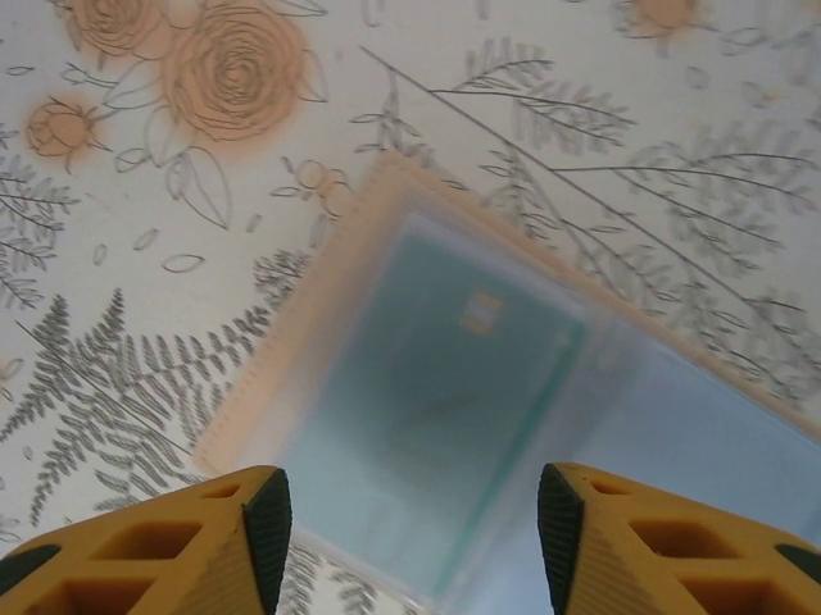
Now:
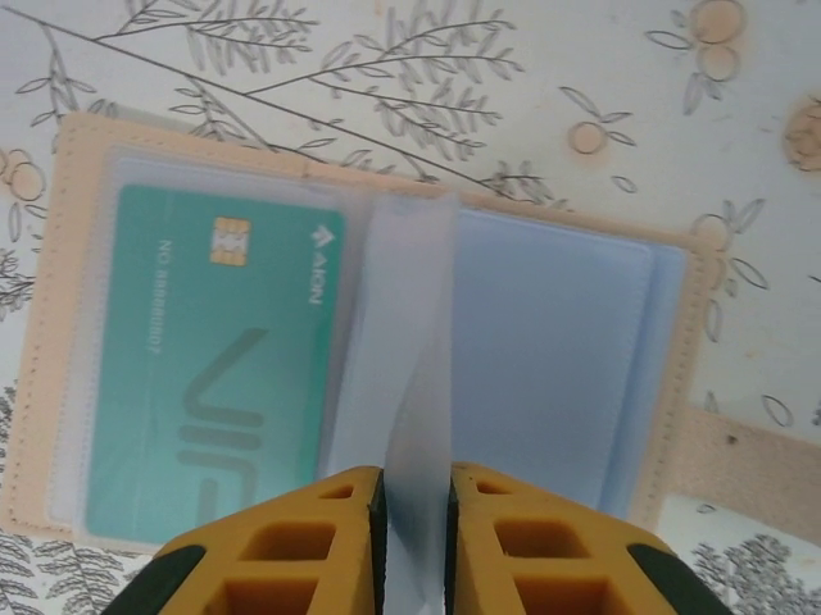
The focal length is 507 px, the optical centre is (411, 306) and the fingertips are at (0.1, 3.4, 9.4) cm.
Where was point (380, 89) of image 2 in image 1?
[676, 195]
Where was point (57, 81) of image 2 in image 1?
[388, 119]
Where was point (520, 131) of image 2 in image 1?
[798, 264]
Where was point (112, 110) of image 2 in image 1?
[429, 155]
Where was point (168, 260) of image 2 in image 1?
[422, 309]
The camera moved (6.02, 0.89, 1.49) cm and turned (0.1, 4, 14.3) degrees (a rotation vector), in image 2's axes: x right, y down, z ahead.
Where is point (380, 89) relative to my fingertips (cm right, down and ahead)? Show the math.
Match in image 1: (676, 195)
Lens distortion: small
Corrected for the turn = (676, 195) rotated by (-0.1, -4, -14.3) degrees = (599, 144)
Shift in x = 599 - 380 = 219 px
Pixels from centre = 599 - 411 = 188 px
Depth = (focal length * move right - pixels from centre * move ahead) / shift = (507 * 6.02 - 188 * 1.49) / 219 = (3052.14 - 280.12) / 219 = 2772.02 / 219 = 12.7 cm
Right of the camera = (x - centre x) * depth / focal length = (380 - 411) * 12.7 / 507 = -0.8 cm
Down from the camera = (y - centre y) * depth / focal length = (89 - 306) * 12.7 / 507 = -5.4 cm
From the fingertips = (right, down, depth) - fingertips = (-0.8, -5.4, 12.7) - (0.1, 3.4, 9.4) = (-0.9, -8.8, 3.3) cm
Between the fingers? no
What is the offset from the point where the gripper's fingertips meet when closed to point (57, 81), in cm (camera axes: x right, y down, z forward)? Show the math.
Match in image 1: (388, 119)
Lens distortion: small
Corrected for the turn = (388, 119) rotated by (-0.1, -4, -14.3) degrees = (307, 134)
Shift in x = 307 - 57 = 250 px
Pixels from centre = 307 - 411 = -104 px
Depth = (focal length * move right - pixels from centre * move ahead) / shift = (507 * 6.02 - (-104) * 1.49) / 250 = (3052.14 - (-154.96)) / 250 = 3207.1 / 250 = 12.8 cm
Right of the camera ≈ -9.1 cm
Down from the camera ≈ -5.8 cm
From the fingertips = (right, down, depth) - fingertips = (-9.1, -5.8, 12.8) - (0.1, 3.4, 9.4) = (-9.2, -9.2, 3.4) cm
Between the fingers? no
